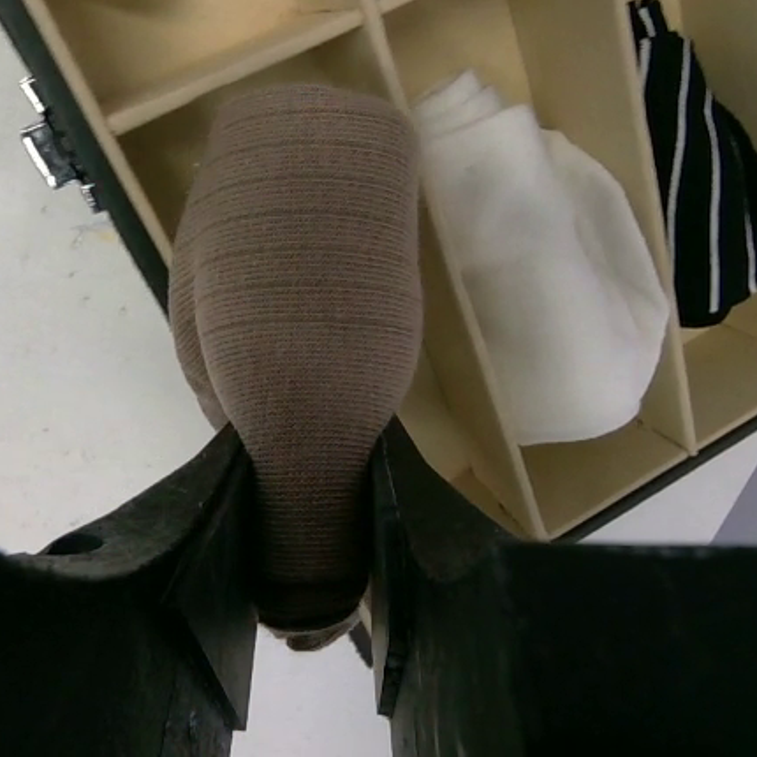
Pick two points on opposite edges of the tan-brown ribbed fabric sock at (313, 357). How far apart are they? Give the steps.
Real span: about 4.2 cm
Opposite edges: (178, 357), (416, 357)
Apparent span = 416 - 178 = 238 px
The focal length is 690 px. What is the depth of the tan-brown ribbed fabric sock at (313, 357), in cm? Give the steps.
Depth = focal length * real span / apparent span = 690 * 4.2 / 238 = 12.2 cm
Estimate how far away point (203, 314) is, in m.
0.115
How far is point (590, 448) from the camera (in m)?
0.233
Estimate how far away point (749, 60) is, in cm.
19.8
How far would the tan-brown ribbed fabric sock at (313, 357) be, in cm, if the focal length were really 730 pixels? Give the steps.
Depth = focal length * real span / apparent span = 730 * 4.2 / 238 = 12.9 cm
